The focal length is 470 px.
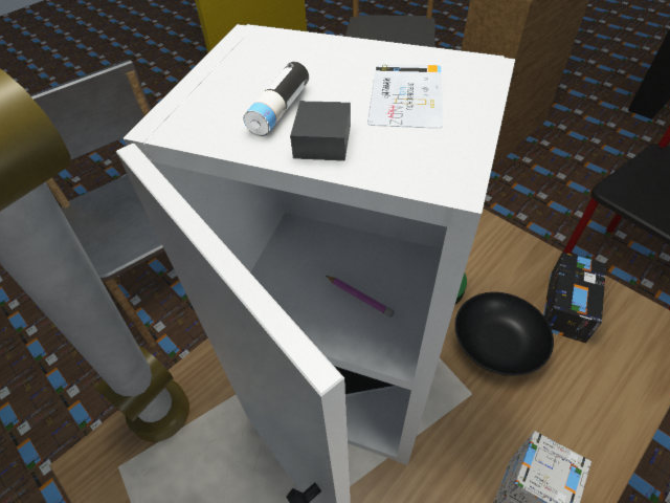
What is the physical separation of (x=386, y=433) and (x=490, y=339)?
250mm

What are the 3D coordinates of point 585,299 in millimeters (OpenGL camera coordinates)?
(411, -78, -777)

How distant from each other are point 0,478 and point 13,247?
1.644m

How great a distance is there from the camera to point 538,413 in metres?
0.729

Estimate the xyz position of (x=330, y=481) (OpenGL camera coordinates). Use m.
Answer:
(-0.004, -0.168, -0.343)

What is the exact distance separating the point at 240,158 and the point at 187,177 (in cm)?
10.1

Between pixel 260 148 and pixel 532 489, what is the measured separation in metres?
0.500

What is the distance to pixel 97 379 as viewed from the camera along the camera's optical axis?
1701 mm

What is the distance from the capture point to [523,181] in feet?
7.501

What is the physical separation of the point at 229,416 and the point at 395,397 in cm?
26.3

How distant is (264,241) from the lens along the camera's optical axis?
1.964 ft

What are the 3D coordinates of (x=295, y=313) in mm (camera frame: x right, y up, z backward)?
(-46, -72, -539)

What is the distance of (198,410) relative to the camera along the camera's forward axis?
749mm

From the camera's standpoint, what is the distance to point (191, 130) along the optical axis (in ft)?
1.136

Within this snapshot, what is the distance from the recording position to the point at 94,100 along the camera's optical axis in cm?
147.7

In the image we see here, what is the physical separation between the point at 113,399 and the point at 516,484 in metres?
0.514

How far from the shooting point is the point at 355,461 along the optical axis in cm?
69.2

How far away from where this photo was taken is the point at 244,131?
343 millimetres
